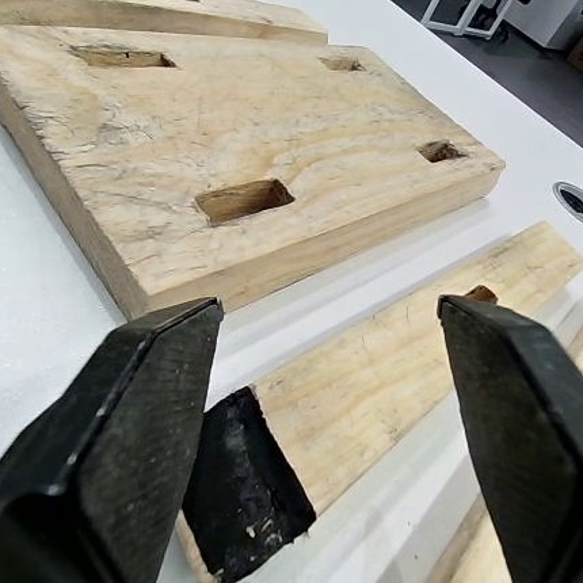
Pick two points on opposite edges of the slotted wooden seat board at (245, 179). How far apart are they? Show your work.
True size ≈ 23.8 cm
Endpoints: (31, 168), (486, 192)
Size in the image = √((486 − 31)² + (192 − 168)²) = 456 px
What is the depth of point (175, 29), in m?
0.238
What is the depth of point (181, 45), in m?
0.200
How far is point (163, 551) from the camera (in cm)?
7.2
